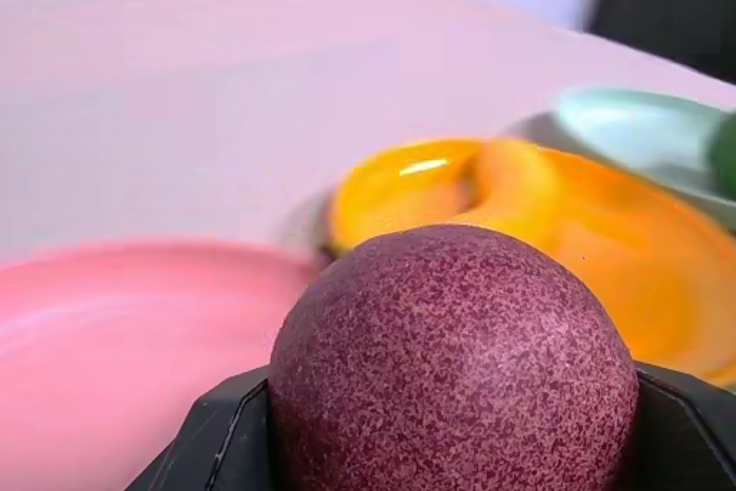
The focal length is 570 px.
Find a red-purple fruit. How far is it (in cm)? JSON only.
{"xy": [454, 381], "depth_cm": 7.6}
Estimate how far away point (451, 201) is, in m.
0.30
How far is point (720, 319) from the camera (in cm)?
23.7
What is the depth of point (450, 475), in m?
0.07
